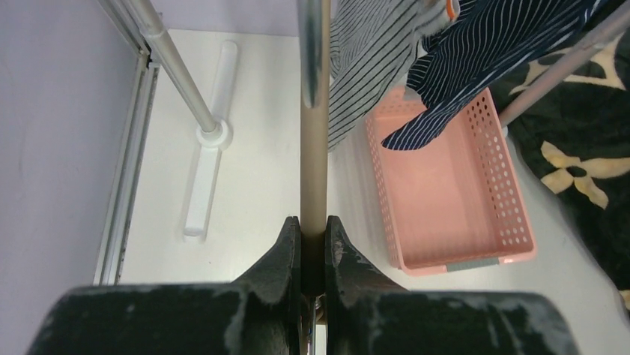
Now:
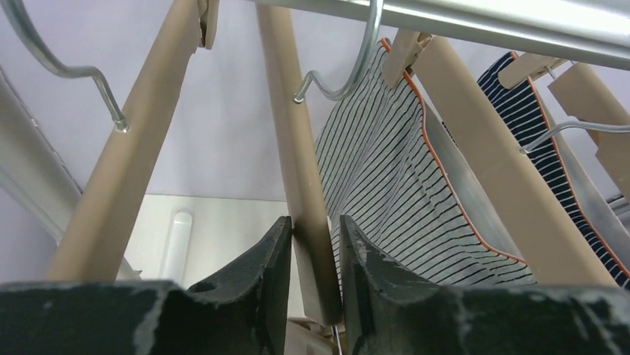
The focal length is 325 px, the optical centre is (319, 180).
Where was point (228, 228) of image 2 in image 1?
[271, 59]
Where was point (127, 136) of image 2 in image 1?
out of view
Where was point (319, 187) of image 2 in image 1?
moved
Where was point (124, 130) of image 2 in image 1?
out of view
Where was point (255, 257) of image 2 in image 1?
on the gripper
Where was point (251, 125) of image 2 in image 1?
out of view
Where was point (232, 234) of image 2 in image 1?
[274, 64]
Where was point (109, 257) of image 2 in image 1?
moved
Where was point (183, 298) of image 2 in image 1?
on the gripper
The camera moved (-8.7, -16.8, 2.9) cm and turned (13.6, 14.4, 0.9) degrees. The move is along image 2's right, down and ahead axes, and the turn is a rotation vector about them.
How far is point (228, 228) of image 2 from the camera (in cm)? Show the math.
Match in image 1: (271, 59)
Lens distortion: small
Without the rotation = (271, 59) rotated by (-13.6, -14.4, -0.9) degrees = (186, 138)
Disparity in y = 138 - 228 = -90 px
Pixels from centre = 138 - 180 = -42 px
Depth = (focal length × move down - pixels from centre × move ahead) / disparity = (325 × (-16.8) - (-42) × 2.9) / (-90) = (-5460 - (-121.8)) / (-90) = -5338.2 / (-90) = 59.3 cm
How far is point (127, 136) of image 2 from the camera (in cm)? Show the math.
Match in image 1: out of view, so can't triangulate
Estimated depth ≈ 10.8 cm
